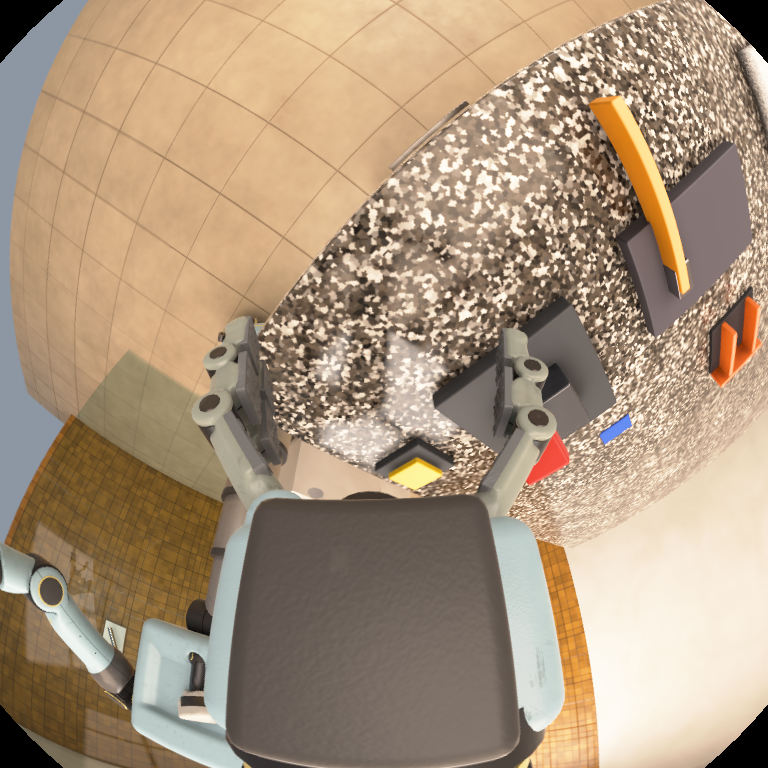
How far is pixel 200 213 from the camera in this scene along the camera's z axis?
83.5 cm

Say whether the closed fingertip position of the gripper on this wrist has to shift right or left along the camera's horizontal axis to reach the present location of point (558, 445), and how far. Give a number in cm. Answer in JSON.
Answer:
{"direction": "right", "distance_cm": 9.6}

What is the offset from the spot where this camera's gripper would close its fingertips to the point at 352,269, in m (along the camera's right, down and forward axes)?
(-0.019, -0.059, 0.048)

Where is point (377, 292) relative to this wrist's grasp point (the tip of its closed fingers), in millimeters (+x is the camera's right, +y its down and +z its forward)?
(-2, -46, 60)

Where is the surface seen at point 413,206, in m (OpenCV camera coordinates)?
(0.018, -0.111, 0.165)

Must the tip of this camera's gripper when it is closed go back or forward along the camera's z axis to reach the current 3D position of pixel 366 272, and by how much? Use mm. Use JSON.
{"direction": "forward", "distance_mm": 50}

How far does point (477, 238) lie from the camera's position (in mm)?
178

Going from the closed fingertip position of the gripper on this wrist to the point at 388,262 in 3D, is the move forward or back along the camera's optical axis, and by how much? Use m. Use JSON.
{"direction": "forward", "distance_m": 0.046}

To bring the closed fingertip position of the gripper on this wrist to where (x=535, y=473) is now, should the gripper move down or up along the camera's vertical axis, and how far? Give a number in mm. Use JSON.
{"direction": "down", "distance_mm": 68}

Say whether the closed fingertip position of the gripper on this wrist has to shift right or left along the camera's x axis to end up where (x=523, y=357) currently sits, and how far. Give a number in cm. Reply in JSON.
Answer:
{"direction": "right", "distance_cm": 6.1}

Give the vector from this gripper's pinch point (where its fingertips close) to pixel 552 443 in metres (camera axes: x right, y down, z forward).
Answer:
(0.093, 0.051, -0.001)

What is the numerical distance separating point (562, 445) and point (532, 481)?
2.6 cm

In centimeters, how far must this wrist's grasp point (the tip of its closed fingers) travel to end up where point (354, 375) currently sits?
11.3

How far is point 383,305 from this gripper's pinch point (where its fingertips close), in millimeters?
77

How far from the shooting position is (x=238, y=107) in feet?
1.970

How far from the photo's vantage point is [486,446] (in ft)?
1.073

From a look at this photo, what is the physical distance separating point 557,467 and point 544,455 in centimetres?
1.0

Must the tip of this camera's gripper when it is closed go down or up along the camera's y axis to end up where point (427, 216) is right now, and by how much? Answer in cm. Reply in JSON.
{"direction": "up", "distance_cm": 8.8}

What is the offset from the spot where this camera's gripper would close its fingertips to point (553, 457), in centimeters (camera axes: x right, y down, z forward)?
(9.4, 5.8, -0.2)
